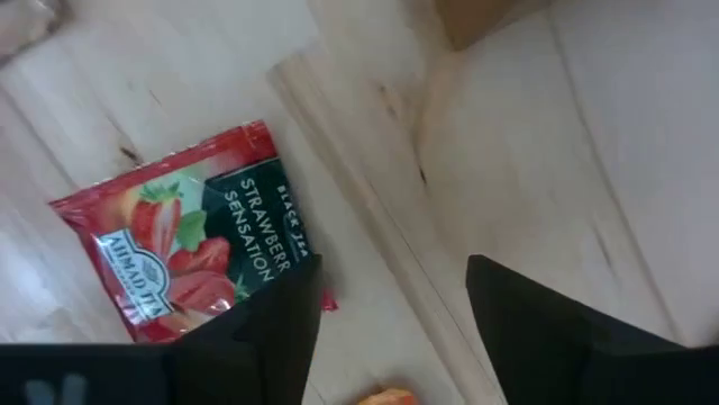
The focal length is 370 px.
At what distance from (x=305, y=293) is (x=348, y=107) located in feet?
0.184

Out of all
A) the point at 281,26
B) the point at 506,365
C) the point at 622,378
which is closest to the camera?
the point at 622,378

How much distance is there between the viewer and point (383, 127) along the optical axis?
0.110 metres

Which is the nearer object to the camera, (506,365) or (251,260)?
(506,365)

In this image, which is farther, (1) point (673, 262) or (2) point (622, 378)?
(1) point (673, 262)

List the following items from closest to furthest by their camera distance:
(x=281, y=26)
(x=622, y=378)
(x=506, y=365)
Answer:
(x=622, y=378)
(x=506, y=365)
(x=281, y=26)

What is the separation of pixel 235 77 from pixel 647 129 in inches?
4.79

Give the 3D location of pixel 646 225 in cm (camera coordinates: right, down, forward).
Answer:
(8.7, 0.6, 11.1)

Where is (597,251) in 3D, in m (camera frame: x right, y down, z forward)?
(0.074, 0.015, 0.114)

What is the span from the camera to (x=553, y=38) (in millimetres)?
101

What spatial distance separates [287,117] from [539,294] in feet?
0.273

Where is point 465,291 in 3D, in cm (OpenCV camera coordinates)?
(3.5, 2.9, 12.0)

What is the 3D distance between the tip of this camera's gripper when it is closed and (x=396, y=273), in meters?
0.012

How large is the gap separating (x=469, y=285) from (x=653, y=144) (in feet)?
0.221

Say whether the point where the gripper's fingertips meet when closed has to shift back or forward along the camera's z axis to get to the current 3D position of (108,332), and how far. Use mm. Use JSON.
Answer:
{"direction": "forward", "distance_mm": 25}

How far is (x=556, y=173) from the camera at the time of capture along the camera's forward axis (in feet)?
0.358

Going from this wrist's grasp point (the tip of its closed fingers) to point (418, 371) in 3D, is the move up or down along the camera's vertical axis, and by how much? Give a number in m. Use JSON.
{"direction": "down", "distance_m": 0.041}

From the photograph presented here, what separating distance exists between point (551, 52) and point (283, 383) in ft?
0.354

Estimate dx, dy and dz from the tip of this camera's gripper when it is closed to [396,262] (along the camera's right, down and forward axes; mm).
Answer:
(1, 1, 10)

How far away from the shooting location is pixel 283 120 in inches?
4.39

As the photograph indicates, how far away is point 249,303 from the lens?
0.241ft

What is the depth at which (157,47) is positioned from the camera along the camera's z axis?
10.9 cm

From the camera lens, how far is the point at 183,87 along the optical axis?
0.111 metres

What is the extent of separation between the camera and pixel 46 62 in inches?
4.42

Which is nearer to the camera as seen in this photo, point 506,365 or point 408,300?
point 506,365

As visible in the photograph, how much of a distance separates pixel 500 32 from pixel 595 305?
0.298 ft

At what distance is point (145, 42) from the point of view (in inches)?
4.29
